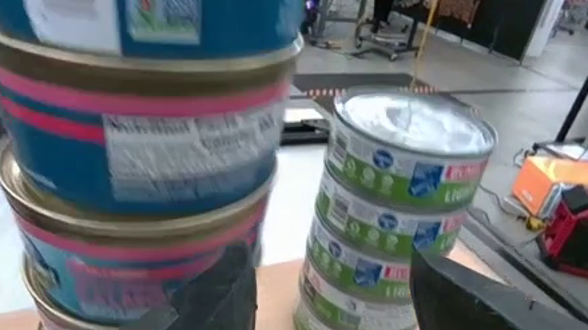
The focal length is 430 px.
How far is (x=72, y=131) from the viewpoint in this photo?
0.315 ft

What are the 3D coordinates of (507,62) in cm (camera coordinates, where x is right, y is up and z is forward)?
(278.3, 133.6, 566.5)

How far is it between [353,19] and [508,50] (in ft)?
6.919

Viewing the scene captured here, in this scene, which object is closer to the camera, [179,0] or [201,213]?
[179,0]

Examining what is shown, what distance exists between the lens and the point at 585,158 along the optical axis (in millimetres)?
2876

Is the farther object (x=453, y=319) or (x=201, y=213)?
(x=201, y=213)

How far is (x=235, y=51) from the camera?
9.8 centimetres

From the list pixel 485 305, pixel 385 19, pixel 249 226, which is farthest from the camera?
pixel 385 19

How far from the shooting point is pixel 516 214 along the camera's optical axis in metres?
2.476

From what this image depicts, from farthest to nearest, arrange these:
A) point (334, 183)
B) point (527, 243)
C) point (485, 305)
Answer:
point (527, 243) → point (334, 183) → point (485, 305)

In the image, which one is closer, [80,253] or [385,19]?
[80,253]

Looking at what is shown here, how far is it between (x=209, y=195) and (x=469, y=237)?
232.5 centimetres

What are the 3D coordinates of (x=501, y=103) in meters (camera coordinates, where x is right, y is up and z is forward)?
(2.003, 0.588, 4.165)

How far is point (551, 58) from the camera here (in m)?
5.868

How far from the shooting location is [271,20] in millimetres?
101

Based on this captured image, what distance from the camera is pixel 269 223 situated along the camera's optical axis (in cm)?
64.4

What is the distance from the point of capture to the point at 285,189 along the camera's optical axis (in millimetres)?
738

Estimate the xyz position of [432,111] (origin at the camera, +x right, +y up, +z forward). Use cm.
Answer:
(7.6, 2.9, 23.9)

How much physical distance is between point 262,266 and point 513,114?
164.02 inches

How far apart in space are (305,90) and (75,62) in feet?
12.353

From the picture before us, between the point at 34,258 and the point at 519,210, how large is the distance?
9.146ft

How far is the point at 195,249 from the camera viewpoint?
0.119 m

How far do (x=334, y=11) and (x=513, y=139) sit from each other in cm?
324.9
